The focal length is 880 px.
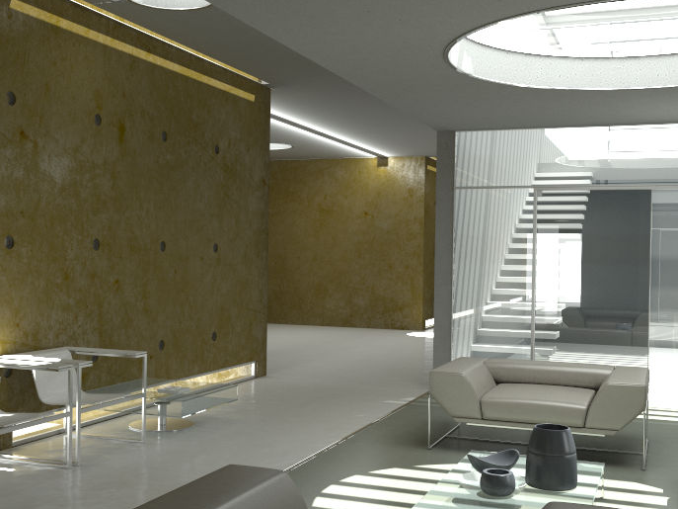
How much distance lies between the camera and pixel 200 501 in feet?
9.37

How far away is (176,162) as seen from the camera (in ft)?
26.7

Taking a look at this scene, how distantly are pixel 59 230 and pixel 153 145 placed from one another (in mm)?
1509

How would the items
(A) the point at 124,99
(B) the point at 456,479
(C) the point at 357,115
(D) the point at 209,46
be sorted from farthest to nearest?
(C) the point at 357,115
(D) the point at 209,46
(A) the point at 124,99
(B) the point at 456,479

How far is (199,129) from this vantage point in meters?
8.56

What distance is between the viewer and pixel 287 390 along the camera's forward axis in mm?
8946

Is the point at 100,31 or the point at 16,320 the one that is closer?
the point at 16,320

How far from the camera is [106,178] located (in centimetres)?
713

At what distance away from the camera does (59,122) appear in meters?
6.57

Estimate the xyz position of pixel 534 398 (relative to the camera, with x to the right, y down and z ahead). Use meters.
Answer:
(1.36, 1.00, 6.10)

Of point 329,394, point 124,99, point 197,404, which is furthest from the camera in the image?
point 329,394

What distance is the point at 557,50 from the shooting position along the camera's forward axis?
6.70 metres

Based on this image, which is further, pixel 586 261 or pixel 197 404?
pixel 586 261

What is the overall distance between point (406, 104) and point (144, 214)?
247 cm

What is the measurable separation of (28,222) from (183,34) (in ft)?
7.72

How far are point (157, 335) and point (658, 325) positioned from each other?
469 centimetres

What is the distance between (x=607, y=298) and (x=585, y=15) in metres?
3.55

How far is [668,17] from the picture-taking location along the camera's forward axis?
5.75 metres

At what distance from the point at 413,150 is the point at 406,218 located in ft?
4.85

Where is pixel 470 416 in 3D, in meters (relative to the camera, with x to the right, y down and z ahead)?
(0.93, 1.15, 6.22)

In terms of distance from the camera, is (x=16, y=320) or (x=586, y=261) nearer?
(x=16, y=320)

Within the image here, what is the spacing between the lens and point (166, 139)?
315 inches

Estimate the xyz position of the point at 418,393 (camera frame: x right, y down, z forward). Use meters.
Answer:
(0.81, 1.42, 8.91)
